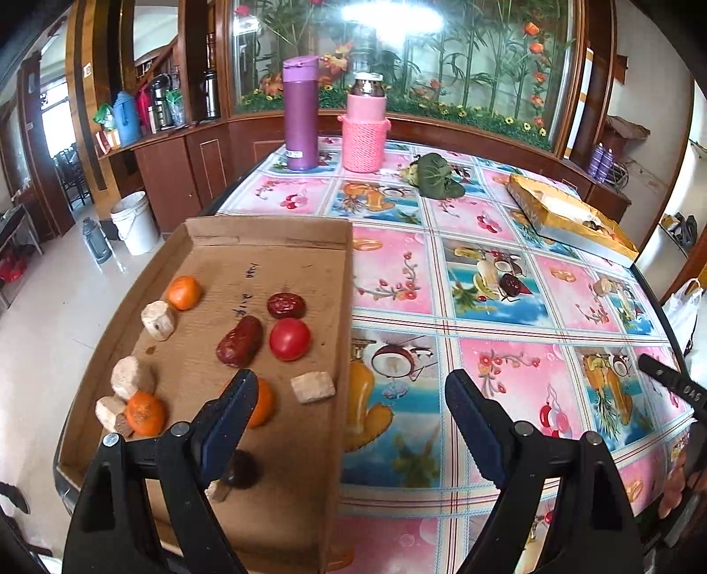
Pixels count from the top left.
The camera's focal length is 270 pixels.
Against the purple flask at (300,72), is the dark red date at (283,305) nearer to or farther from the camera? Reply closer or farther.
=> closer
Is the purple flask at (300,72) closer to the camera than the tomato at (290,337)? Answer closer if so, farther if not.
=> farther
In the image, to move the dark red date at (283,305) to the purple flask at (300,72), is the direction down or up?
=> up
